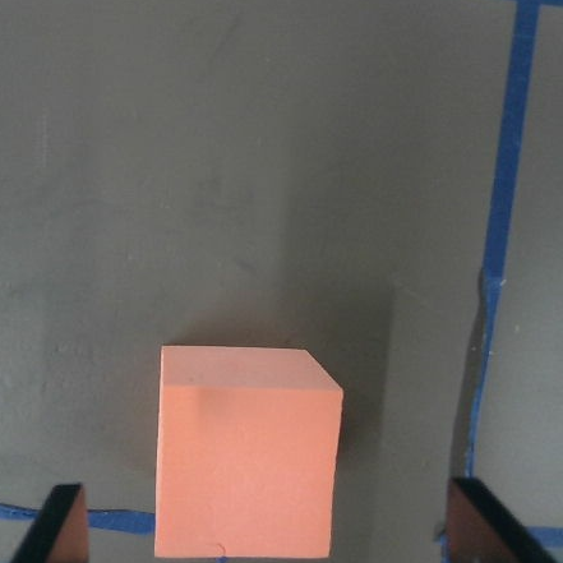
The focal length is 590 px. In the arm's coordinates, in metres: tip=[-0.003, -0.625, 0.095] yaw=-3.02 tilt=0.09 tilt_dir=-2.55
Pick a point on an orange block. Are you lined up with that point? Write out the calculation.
Orange block: at (248, 414)
Spot straight below the gripper: (247, 449)
Gap right in the picture: about 0.001 m
Gap up in the picture: about 0.013 m
Picture right, in the arm's axes = (cos(yaw), sin(yaw)) = (cos(-3.02), sin(-3.02)) = (-0.993, -0.121)
Picture up, in the arm's axes = (-sin(yaw), cos(yaw)) = (0.121, -0.993)
Move = gap right * picture right + gap up * picture up = 0.001 * (-0.993, -0.121) + 0.013 * (0.121, -0.993) = (0.001, -0.013) m
Target = tip + move = (-0.003, -0.625) + (0.001, -0.013) = (-0.002, -0.638) m
Distance to move = sqrt(0.001^2 + (-0.013)^2) = 0.013 m
Lined up (within 0.02 m)? 0.013 < 0.02, so yes
